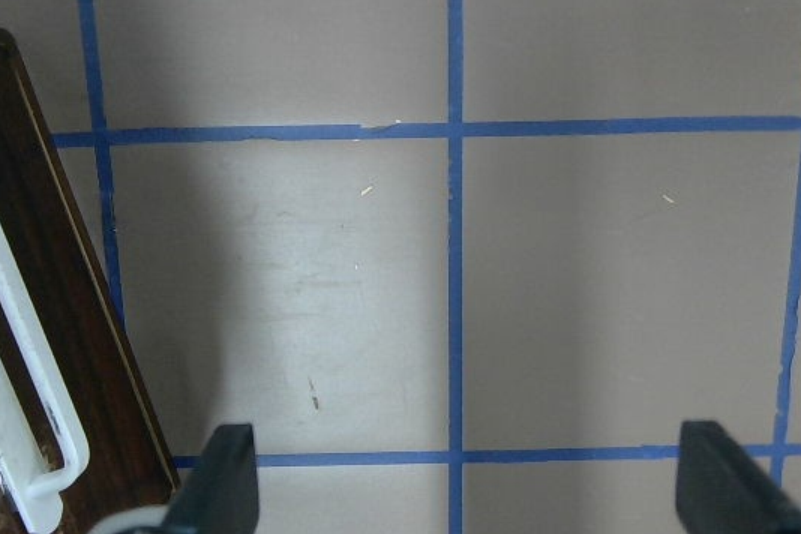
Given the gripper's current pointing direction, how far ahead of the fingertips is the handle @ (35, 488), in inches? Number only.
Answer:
6.2
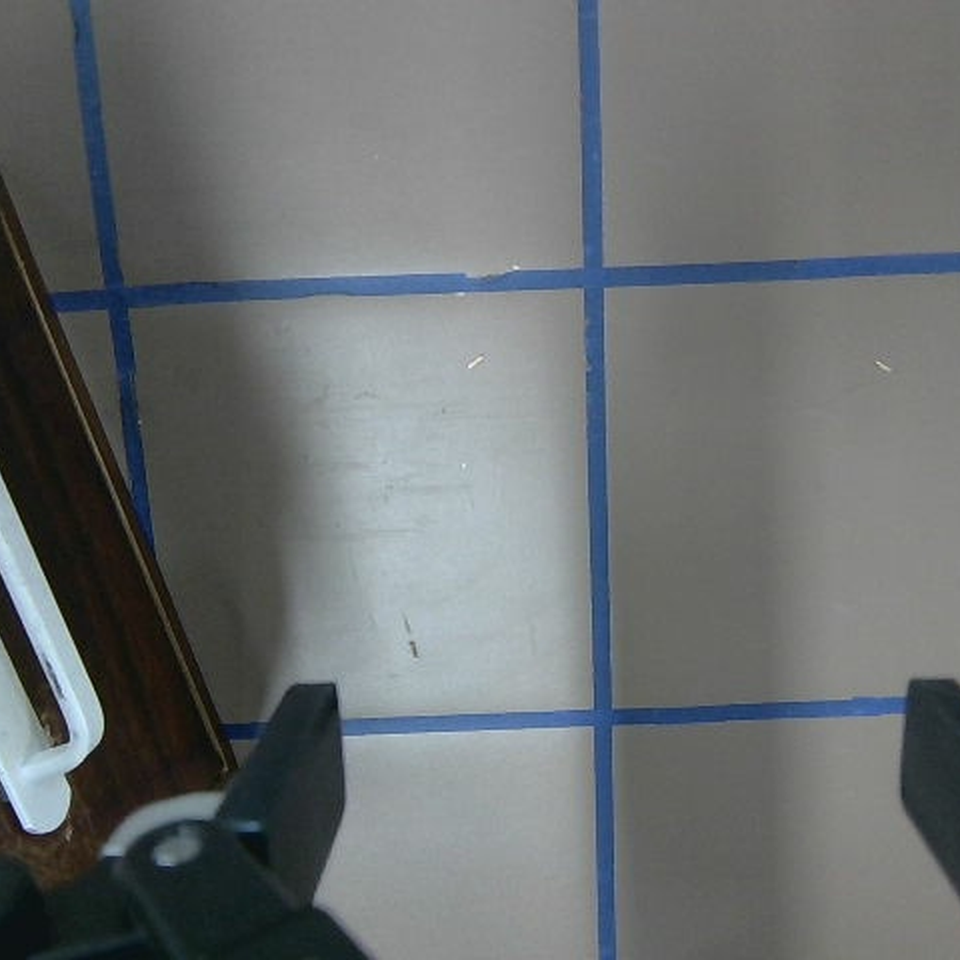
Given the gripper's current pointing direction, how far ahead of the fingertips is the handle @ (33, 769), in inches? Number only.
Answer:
6.1
